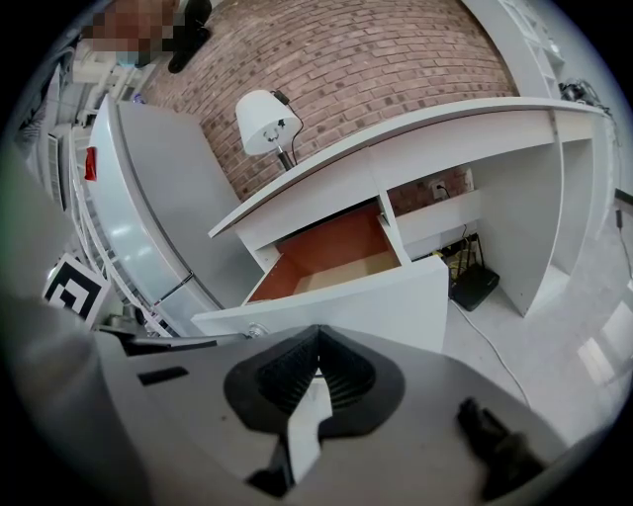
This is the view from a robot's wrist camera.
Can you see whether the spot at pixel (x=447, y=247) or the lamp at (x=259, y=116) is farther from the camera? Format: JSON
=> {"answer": "spot at pixel (x=447, y=247)"}
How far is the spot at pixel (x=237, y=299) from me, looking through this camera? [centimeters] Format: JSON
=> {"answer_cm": 54}
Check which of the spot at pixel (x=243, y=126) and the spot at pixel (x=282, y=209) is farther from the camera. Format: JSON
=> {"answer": "spot at pixel (x=243, y=126)"}
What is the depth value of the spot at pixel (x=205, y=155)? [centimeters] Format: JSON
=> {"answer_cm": 60}
